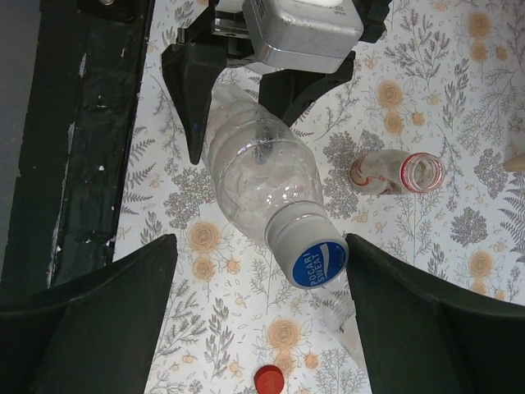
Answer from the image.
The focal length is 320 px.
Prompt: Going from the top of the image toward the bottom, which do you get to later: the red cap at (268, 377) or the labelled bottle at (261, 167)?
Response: The red cap

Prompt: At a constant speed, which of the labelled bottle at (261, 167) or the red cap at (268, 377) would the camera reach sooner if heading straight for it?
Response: The labelled bottle

